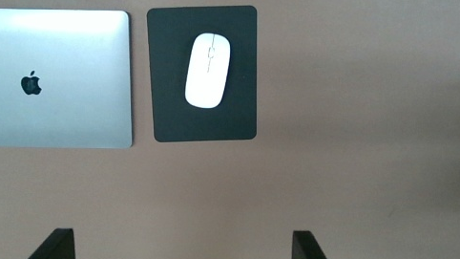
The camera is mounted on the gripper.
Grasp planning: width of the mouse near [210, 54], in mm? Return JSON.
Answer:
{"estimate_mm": 58}
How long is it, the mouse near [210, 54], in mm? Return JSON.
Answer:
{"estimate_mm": 110}
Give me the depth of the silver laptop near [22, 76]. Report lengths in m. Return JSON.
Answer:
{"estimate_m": 0.559}
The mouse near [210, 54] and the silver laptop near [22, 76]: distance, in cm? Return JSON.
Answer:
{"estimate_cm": 28.8}
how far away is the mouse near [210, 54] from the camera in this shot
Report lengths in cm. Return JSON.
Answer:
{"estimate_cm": 54.2}
